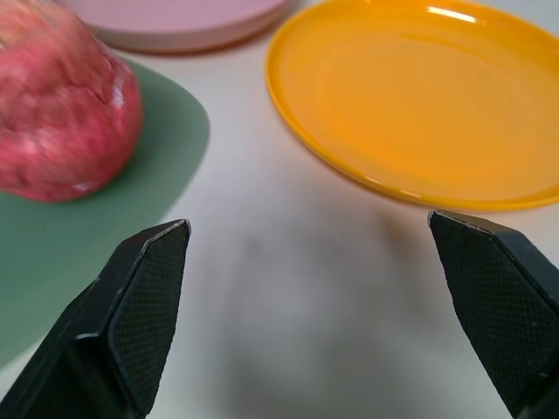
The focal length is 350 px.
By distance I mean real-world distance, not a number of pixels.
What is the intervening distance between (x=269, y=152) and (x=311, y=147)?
0.079 feet

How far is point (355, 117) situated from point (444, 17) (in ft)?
0.46

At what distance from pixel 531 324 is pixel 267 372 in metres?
0.09

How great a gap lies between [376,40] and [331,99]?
0.266 feet

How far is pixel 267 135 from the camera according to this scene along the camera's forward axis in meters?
0.20

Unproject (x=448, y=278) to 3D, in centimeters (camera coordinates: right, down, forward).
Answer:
(4.6, 1.9, 9.2)

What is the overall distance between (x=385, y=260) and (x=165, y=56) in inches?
7.80

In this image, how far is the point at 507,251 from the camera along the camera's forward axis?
7.0cm

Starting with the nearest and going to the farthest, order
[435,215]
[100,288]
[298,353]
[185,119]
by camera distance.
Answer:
[100,288] < [435,215] < [298,353] < [185,119]

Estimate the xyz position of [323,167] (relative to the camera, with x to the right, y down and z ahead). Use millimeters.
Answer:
(26, -22, 185)

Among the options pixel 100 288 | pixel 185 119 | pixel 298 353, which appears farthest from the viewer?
pixel 185 119

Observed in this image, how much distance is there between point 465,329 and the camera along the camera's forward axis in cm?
8.3

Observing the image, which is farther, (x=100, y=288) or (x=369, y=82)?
(x=369, y=82)

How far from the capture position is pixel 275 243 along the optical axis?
0.16 meters

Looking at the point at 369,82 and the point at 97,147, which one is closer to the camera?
the point at 97,147

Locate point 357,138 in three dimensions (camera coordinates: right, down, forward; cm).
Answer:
(4.6, -4.0, 19.3)

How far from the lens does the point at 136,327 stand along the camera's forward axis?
2.56 inches

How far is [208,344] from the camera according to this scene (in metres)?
0.13

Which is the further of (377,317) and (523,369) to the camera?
(377,317)

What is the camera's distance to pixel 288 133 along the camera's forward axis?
0.653 ft

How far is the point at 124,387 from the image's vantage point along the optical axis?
6.1cm

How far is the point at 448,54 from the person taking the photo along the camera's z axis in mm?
249

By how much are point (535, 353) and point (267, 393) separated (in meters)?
0.09
